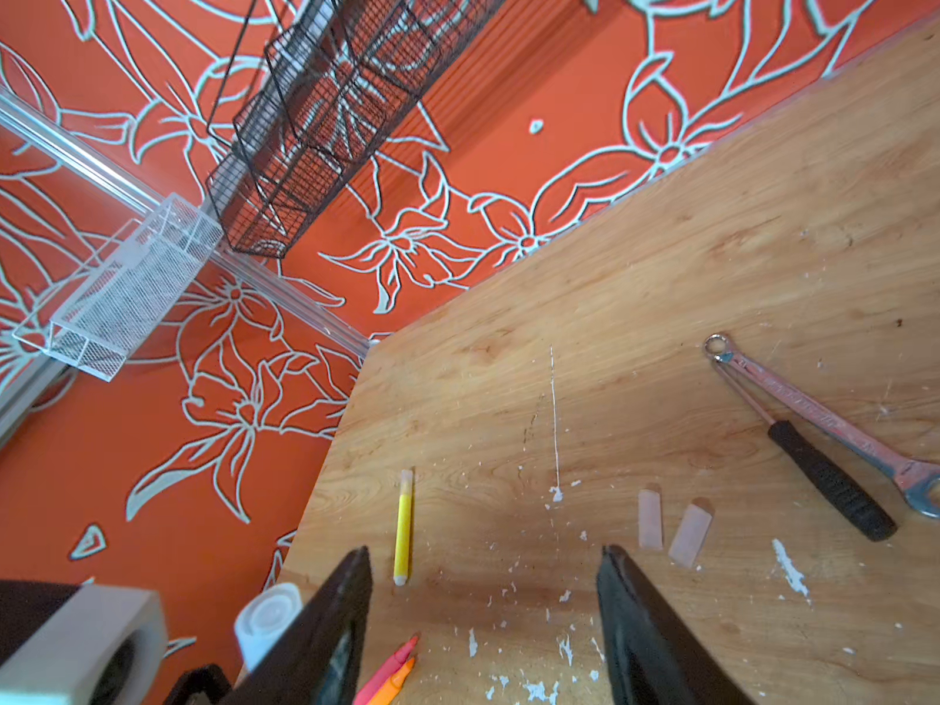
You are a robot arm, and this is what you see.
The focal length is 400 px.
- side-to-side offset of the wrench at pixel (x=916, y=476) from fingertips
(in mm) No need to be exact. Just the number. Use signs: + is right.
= 230
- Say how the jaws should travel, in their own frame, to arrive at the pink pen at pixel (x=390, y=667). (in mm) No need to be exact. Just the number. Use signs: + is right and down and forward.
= -89, 351, 149
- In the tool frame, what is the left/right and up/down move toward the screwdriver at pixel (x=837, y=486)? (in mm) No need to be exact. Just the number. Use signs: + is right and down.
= 197, 78
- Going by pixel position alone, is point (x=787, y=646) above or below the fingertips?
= below
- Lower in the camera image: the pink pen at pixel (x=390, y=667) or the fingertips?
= the pink pen at pixel (x=390, y=667)
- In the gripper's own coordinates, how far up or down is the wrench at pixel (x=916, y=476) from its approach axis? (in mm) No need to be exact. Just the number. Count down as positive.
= 66
